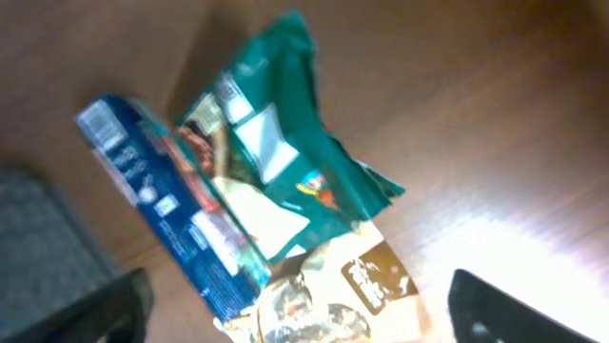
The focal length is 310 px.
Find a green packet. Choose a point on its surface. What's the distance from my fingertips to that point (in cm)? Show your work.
Where the fingertips would meet: at (301, 283), depth ≈ 9.5 cm
Green packet: at (301, 193), depth ≈ 28.8 cm
Ahead = object depth - fingertip depth = 28.8 - 9.5 = 19.3 cm
Right of the fingertips ≈ 0.0 cm
Down from the fingertips ≈ -1.3 cm
Distance = √(ahead² + right² + down²) = √(19.3² + 0.0² + (-1.3)²) = 19.3 cm
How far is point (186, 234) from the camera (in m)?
0.316
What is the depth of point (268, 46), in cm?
27.3
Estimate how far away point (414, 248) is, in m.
0.376
